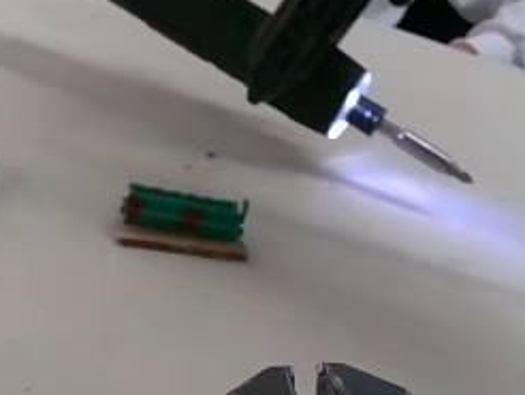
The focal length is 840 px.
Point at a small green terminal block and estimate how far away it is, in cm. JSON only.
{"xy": [148, 208], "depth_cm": 32.5}
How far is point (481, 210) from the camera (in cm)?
42.4
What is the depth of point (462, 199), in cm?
42.9
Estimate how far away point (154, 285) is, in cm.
30.8
